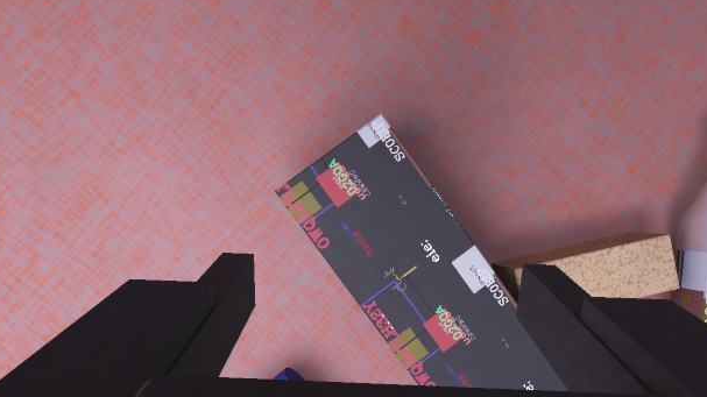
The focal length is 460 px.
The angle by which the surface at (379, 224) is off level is 0 degrees.
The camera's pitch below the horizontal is 85 degrees.
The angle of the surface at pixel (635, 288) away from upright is 90 degrees.
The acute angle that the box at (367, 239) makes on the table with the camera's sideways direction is 54 degrees.
